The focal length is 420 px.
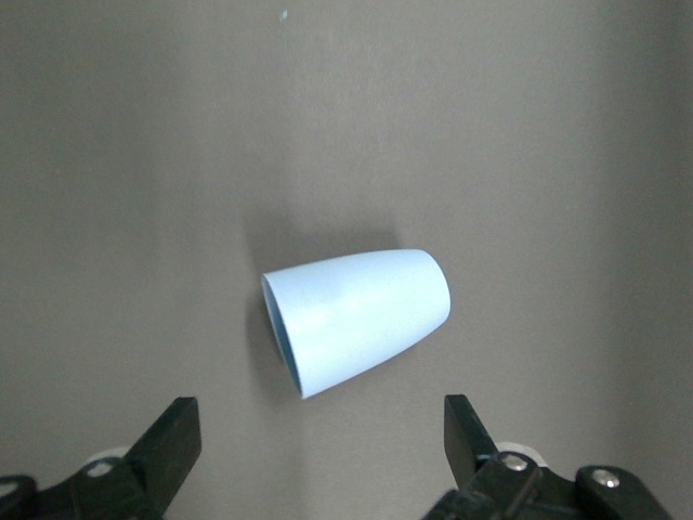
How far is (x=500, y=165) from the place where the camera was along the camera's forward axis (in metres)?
0.339

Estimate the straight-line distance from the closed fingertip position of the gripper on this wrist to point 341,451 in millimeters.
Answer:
156

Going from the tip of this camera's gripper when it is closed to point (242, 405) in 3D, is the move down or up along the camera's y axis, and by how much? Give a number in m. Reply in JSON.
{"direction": "down", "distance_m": 0.035}

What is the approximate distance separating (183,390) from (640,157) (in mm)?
417

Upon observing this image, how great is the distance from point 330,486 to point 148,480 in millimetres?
215

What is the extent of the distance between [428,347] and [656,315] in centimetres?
21.2

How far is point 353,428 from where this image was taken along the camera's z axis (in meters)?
0.305

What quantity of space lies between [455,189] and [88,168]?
0.860 feet

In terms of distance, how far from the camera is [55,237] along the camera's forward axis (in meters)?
0.270

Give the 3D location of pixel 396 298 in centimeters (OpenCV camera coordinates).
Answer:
(2.7, 2.0, 24.6)

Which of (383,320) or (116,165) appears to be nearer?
(383,320)

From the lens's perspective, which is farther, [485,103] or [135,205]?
[485,103]

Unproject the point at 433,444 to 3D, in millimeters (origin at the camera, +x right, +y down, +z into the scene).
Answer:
(63, 136, 316)

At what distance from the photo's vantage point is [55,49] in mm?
276

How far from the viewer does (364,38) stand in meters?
0.320

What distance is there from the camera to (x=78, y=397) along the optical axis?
0.880 feet

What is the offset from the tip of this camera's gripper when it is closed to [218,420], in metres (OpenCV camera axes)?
(-0.080, 0.044, 0.121)

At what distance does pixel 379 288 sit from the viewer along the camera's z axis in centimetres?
24.3

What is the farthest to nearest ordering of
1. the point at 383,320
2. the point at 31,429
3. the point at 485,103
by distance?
1. the point at 485,103
2. the point at 31,429
3. the point at 383,320

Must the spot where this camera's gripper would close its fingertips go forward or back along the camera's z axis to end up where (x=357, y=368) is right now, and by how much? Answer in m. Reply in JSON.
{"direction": "forward", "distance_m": 0.080}

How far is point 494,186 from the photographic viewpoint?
13.26 inches

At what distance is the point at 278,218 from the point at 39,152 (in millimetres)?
159

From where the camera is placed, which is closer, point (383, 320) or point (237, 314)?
point (383, 320)

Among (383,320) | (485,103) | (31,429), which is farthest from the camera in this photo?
(485,103)

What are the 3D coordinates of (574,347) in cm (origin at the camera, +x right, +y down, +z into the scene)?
(18.6, 6.8, 34.5)

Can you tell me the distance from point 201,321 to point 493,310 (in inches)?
8.64

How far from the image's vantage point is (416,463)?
0.313 m
